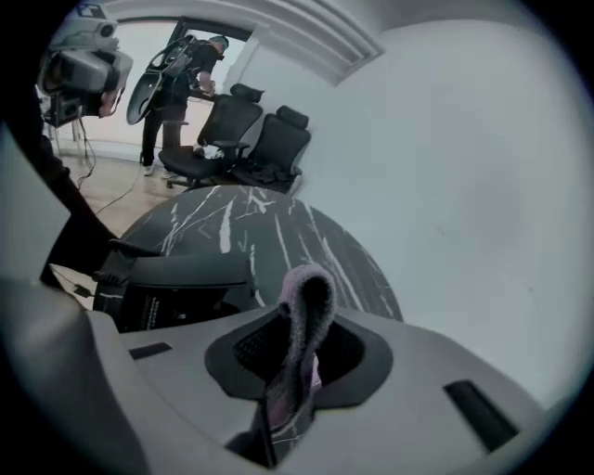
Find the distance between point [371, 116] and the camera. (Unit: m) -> Roughly 0.690 m from the viewpoint.
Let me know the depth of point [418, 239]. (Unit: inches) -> Point [418, 239] sits about 17.4 in away.
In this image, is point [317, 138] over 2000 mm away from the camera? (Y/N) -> N
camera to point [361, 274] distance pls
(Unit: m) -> It's 0.448 m away.
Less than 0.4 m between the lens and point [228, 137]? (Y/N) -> N
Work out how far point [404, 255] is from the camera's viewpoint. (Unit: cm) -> Roughly 47.8 cm from the viewpoint.
